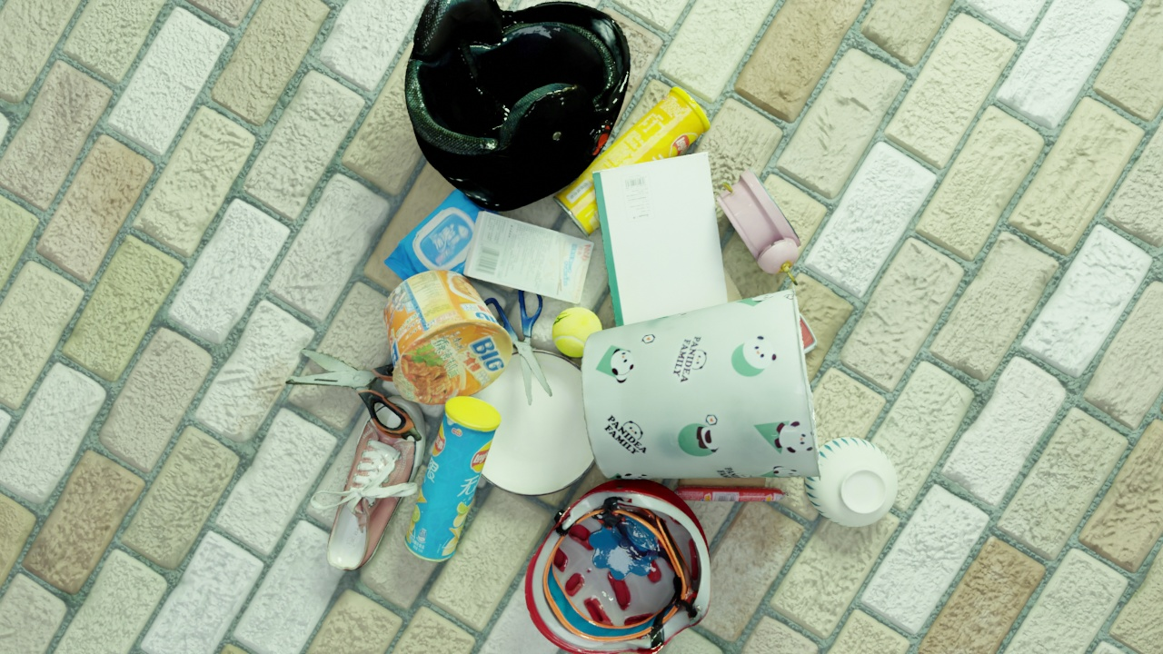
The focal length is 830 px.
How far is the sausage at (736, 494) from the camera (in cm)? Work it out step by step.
Opposite edges: (675, 493), (784, 494)
Real span ≈ 14.2 cm
Span in pixels = √((784 - 675)² + (494 - 493)²) = 109 px
Distance from the camera = focal length × real span / span in pixels = 830 × 14.2 / 109 = 108.1 cm
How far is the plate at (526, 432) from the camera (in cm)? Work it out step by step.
Opposite edges: (535, 351), (535, 495)
Real span ≈ 19.1 cm
Span in pixels = 495 - 351 = 144 px
Distance from the camera = focal length × real span / span in pixels = 830 × 19.1 / 144 = 110.1 cm
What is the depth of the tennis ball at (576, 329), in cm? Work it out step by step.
Opposite edges: (590, 310), (559, 351)
Real span ≈ 6.7 cm
Span in pixels = √((590 - 559)² + (351 - 310)²) = 51 px
Distance from the camera = focal length × real span / span in pixels = 830 × 6.7 / 51 = 109.0 cm
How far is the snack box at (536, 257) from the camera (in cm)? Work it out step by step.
Opposite edges: (470, 241), (587, 271)
Real span ≈ 15.5 cm
Span in pixels = √((587 - 470)² + (271 - 241)²) = 121 px
Distance from the camera = focal length × real span / span in pixels = 830 × 15.5 / 121 = 106.3 cm
